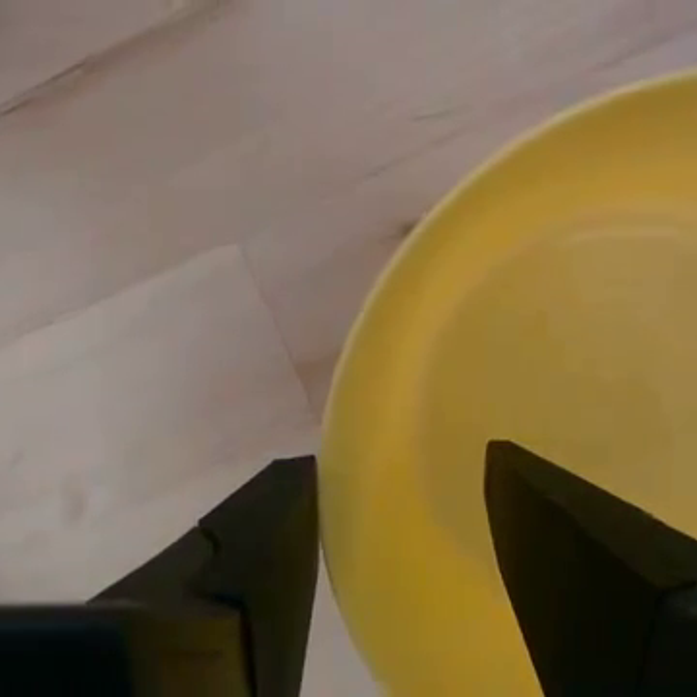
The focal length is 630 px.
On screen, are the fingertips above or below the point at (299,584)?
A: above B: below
A

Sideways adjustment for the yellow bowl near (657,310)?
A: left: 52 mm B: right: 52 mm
B

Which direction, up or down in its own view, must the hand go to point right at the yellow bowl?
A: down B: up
B

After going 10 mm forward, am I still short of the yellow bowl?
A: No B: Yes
B

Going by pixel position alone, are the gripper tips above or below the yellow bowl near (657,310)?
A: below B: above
A

